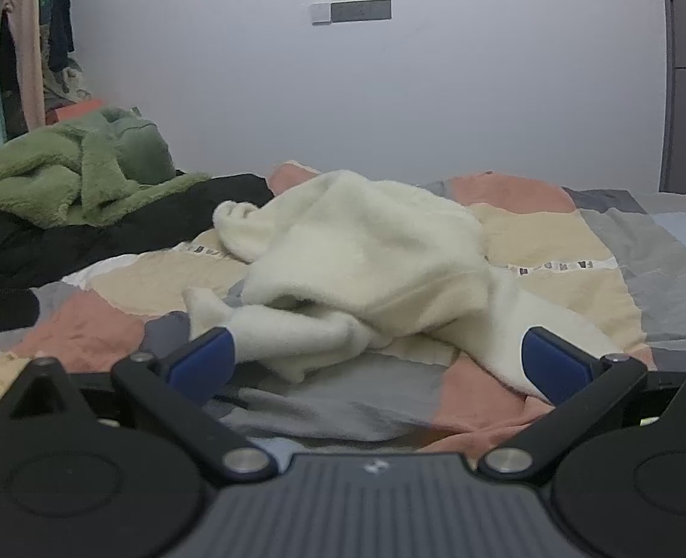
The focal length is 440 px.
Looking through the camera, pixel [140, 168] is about 0.87m away.
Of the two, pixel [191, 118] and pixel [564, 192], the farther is pixel [191, 118].
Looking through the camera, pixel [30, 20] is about 1.24m away.
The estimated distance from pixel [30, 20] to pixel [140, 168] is 1.18m.
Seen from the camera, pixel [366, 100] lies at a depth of 1.80m.
